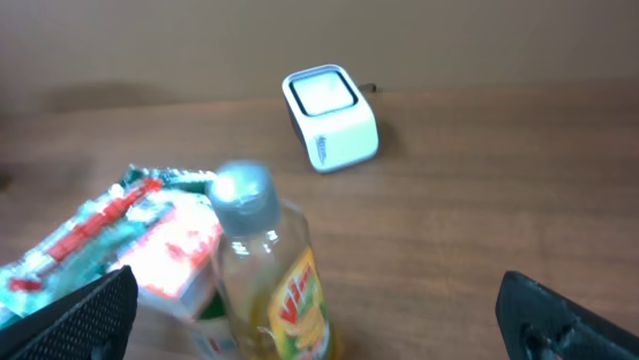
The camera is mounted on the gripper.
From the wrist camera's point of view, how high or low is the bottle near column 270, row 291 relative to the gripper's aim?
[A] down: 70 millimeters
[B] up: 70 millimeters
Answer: A
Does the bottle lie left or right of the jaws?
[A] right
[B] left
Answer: B
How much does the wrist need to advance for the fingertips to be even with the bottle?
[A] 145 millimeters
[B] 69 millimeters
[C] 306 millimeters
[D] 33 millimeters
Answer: B
